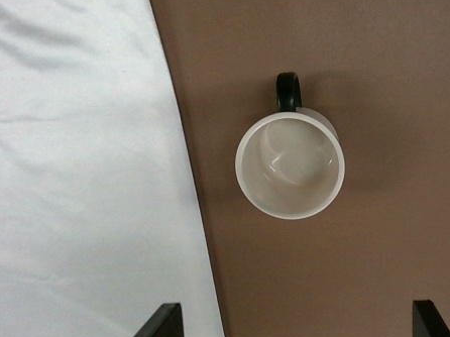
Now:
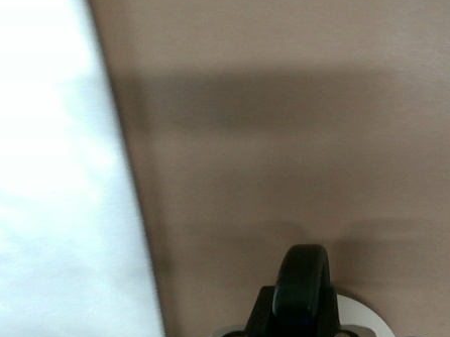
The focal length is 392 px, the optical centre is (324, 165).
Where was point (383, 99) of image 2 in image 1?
[289, 9]
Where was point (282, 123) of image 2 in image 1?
[240, 25]
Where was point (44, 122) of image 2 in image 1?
[119, 33]
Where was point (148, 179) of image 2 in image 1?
[174, 60]
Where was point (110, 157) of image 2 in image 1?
[154, 49]
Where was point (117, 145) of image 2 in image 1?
[158, 42]
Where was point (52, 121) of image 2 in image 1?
[123, 32]
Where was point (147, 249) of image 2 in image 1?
[176, 99]
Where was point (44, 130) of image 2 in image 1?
[119, 37]
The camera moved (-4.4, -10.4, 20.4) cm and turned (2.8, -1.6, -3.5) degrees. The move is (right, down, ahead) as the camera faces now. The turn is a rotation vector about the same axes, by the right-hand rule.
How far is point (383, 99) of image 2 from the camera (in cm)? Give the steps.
Same point in image 1: (289, 9)
Lens distortion: small
With the camera's turn undone = (289, 9) rotated by (-2.8, 1.6, 3.5) degrees = (309, 30)
Disparity in x = 309 - 383 = -74 px
Pixels from centre = 309 - 324 = -15 px
Depth = (focal length * move right - pixels from centre * move ahead) / disparity = (392 * (-4.4) - (-15) * 20.4) / (-74) = (-1724.8 - (-306)) / (-74) = -1418.8 / (-74) = 19.2 cm
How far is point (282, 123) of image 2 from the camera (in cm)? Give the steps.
Same point in image 1: (240, 25)
Lens distortion: small
With the camera's turn undone = (240, 25) rotated by (-2.8, 1.6, 3.5) degrees = (261, 43)
Disparity in y = 43 - 123 = -80 px
Pixels from centre = 43 - 165 = -122 px
Depth = (focal length * move down - pixels from centre * move ahead) / disparity = (392 * (-10.4) - (-122) * 20.4) / (-80) = (-4076.8 - (-2488.8)) / (-80) = -1588 / (-80) = 19.9 cm
